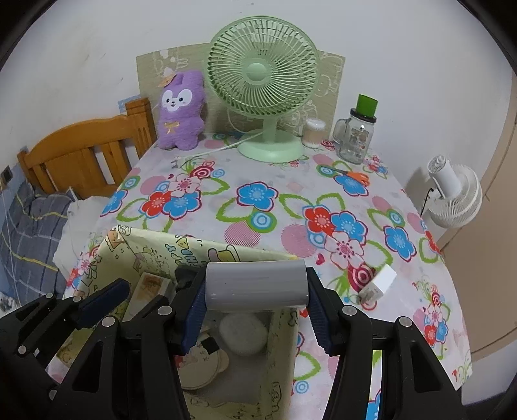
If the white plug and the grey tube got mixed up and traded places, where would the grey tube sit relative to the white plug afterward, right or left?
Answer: Right
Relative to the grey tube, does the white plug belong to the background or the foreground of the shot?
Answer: The background
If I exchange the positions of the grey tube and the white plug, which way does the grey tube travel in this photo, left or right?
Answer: Right
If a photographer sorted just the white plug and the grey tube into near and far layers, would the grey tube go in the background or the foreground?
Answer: The foreground
